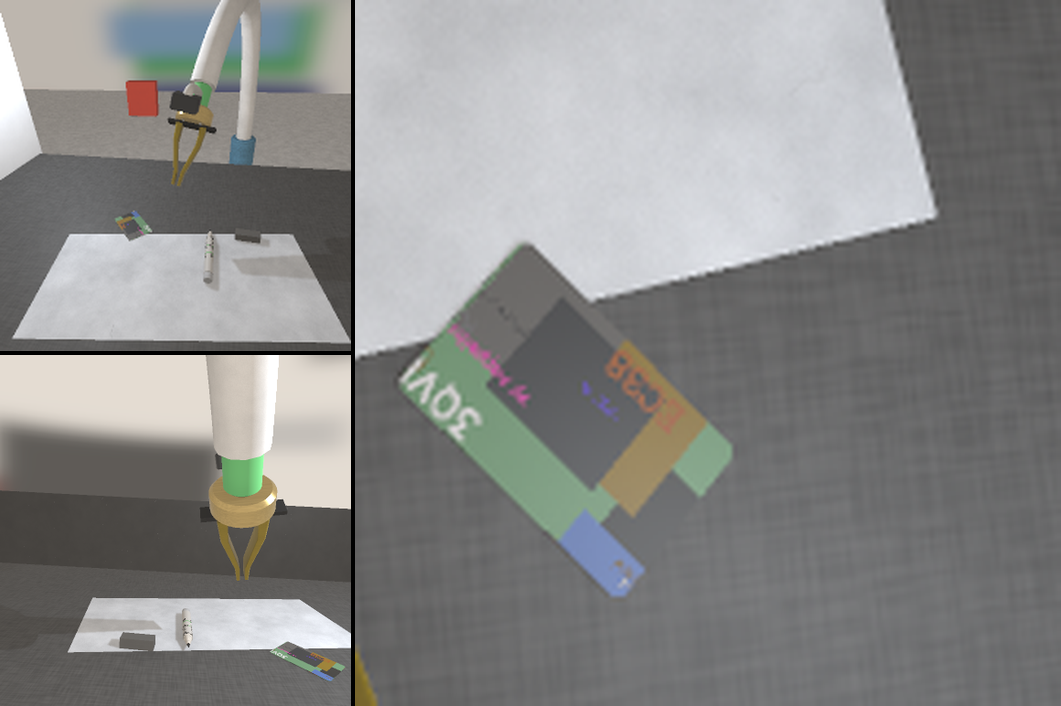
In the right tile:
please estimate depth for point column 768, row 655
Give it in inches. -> ~12.9 in.
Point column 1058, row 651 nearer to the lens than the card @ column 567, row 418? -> No.
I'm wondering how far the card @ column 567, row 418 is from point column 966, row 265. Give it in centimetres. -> ~13.8 cm.
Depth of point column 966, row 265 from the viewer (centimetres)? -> ~36.1 cm.
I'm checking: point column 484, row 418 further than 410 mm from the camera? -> No.
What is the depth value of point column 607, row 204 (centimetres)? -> ~29.6 cm.
